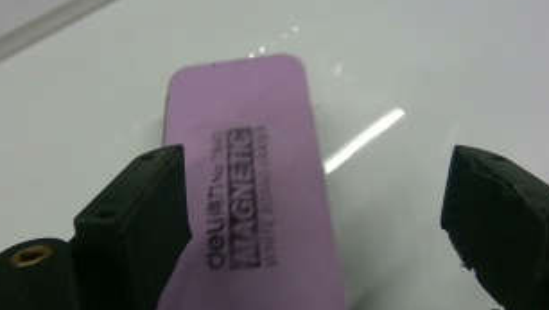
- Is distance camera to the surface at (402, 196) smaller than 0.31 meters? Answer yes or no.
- Yes.
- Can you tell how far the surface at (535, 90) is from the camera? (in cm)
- 16.1 centimeters.
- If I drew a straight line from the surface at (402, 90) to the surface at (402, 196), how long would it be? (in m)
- 0.050 meters.
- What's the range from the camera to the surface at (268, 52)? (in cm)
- 18.7 centimeters.
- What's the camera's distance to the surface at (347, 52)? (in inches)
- 7.2 inches.
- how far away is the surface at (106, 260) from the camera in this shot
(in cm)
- 6.5 centimeters.
